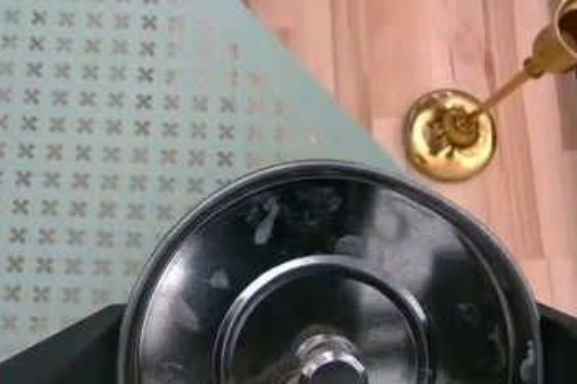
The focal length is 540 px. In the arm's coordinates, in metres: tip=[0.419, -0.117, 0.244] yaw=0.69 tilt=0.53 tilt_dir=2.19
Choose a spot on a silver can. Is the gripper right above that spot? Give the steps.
Silver can: pixel (327, 353)
Where the gripper would land: (322, 327)
Gap right in the picture ≈ -0.001 m
Gap up in the picture ≈ -0.004 m
Picture right, in the arm's axes = (cos(yaw), sin(yaw)) = (cos(0.69), sin(0.69)) = (0.771, 0.637)
Picture up, in the arm's axes = (-sin(yaw), cos(yaw)) = (-0.637, 0.771)
Move = gap right * picture right + gap up * picture up = -0.001 * (0.771, 0.637) + (-0.004) * (-0.637, 0.771) = (0.002, -0.004) m
Goal = tip + move = (0.419, -0.117) + (0.002, -0.004) = (0.421, -0.121) m
Distance to move = sqrt(0.002^2 + (-0.004)^2) = 0.004 m
Lined up (within 0.02 m)? 0.004 < 0.02, so yes
